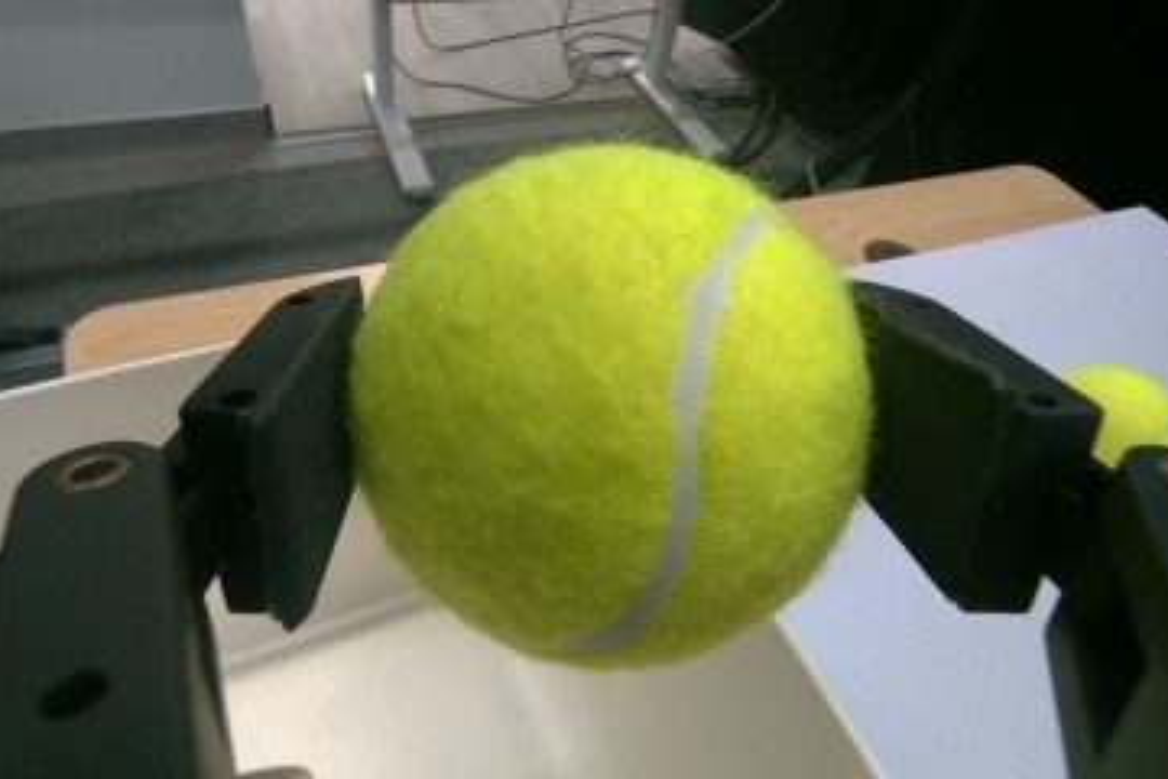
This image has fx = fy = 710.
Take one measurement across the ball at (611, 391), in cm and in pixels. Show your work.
Real size ≈ 5.3 cm
Edges: (611, 144), (611, 667)
Size in pixels = 667 - 144 = 523 px
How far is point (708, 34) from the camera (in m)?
2.02
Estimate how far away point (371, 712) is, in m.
0.26
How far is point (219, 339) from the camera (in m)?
0.39
